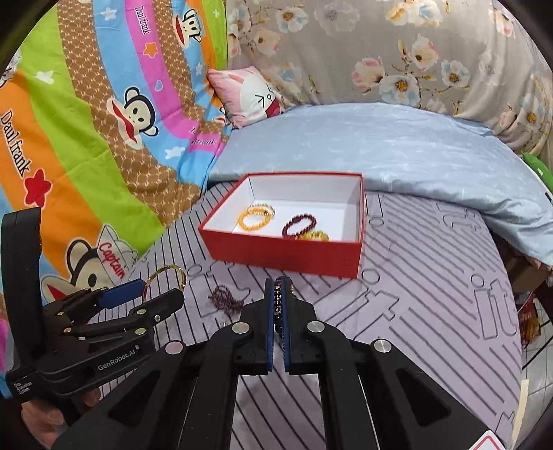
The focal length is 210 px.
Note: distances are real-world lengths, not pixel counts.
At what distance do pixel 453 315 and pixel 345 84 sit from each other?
44.11 inches

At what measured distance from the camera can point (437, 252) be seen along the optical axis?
261 millimetres

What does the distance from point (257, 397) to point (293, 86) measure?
1.270m

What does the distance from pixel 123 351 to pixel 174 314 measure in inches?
8.00

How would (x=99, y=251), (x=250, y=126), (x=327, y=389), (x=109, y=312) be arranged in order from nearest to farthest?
(x=327, y=389), (x=109, y=312), (x=99, y=251), (x=250, y=126)

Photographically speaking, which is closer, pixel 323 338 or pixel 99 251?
pixel 323 338

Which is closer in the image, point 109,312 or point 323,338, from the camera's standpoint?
point 323,338

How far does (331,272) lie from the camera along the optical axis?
0.881 feet

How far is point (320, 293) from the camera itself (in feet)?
0.850

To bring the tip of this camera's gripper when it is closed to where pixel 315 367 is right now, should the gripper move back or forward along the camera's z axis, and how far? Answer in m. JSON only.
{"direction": "back", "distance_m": 0.065}

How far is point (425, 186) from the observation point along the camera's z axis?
351mm

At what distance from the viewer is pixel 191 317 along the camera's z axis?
0.261m

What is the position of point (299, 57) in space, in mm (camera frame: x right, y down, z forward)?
(112, -906, 829)

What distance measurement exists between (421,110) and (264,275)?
1.134 m

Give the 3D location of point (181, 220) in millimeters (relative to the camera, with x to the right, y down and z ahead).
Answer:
(-217, -29, 451)

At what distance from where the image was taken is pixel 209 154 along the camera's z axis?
23.49 inches

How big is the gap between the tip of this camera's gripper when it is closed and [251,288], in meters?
0.164

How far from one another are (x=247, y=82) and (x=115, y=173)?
31.32 inches

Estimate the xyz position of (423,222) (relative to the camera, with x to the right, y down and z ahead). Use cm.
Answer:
(25.5, -1.9, 31.4)

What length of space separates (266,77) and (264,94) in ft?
0.607

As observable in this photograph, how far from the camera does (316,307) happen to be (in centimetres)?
24.5

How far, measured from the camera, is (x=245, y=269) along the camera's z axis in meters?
0.312

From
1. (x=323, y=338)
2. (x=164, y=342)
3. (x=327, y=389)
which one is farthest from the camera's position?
(x=164, y=342)

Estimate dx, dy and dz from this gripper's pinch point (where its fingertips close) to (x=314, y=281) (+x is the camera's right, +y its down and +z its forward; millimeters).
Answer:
(47, 27, 145)

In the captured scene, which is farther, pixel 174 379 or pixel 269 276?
pixel 269 276

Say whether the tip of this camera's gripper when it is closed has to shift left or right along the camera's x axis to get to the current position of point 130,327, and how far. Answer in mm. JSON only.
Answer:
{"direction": "left", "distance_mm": 90}

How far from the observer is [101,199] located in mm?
314
